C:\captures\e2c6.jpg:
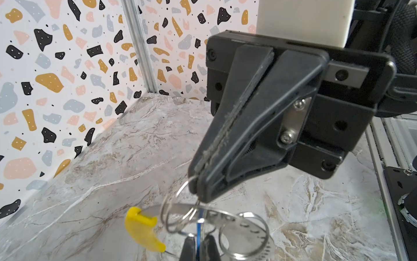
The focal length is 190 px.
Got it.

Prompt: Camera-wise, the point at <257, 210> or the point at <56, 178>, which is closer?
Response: the point at <257, 210>

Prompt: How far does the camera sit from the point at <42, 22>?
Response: 437 millimeters

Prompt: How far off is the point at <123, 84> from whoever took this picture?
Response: 693 millimeters

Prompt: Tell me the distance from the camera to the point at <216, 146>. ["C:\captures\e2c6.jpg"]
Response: 80 millimeters

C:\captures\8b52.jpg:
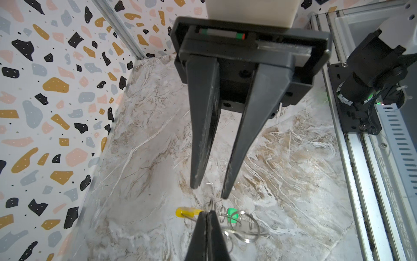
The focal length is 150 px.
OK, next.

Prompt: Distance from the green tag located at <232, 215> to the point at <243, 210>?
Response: 28 millimeters

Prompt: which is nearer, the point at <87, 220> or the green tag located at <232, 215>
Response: the green tag located at <232, 215>

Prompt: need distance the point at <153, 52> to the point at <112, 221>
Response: 685 millimeters

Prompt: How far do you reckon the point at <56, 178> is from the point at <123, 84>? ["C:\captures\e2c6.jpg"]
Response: 354 millimeters

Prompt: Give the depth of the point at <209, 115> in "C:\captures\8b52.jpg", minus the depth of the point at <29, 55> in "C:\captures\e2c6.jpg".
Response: -327 millimeters

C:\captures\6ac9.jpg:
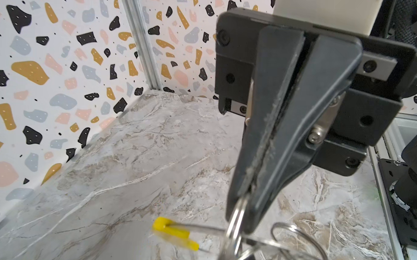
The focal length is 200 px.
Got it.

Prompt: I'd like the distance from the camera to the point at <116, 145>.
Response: 577 millimeters

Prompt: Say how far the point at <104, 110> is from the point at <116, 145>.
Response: 146 millimeters

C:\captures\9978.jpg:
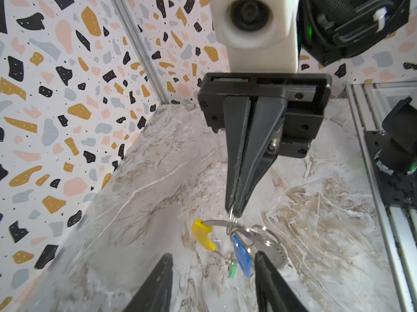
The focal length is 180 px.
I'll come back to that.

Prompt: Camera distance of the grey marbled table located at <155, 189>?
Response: 516 millimeters

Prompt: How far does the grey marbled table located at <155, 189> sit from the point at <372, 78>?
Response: 764 millimeters

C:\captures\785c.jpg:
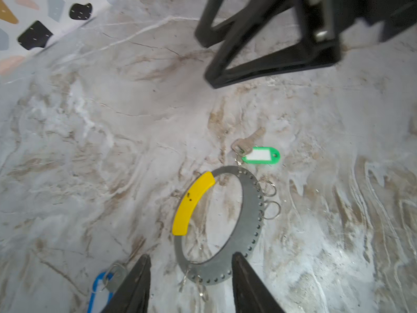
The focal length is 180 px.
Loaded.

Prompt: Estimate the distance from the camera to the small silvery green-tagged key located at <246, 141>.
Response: 245 millimeters

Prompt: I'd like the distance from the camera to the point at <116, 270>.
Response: 181 millimeters

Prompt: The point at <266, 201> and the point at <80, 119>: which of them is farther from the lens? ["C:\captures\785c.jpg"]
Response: the point at <80, 119>

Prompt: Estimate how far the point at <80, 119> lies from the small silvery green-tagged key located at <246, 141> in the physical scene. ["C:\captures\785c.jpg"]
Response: 249 millimeters

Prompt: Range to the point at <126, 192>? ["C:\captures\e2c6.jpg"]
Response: 434 millimeters

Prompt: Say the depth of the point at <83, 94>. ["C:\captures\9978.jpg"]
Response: 535 millimeters

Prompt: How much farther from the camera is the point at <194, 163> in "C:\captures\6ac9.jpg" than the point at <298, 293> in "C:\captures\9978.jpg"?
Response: 205 millimeters

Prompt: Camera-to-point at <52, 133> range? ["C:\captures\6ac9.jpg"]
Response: 543 millimeters

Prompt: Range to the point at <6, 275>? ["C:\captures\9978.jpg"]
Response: 391 millimeters

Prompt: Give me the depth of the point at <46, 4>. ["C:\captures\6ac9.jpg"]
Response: 511 millimeters

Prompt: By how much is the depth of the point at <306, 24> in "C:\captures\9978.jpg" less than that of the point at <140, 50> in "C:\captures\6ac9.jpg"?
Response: 591 millimeters

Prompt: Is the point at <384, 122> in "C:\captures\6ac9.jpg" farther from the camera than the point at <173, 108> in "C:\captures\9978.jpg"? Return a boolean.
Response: false

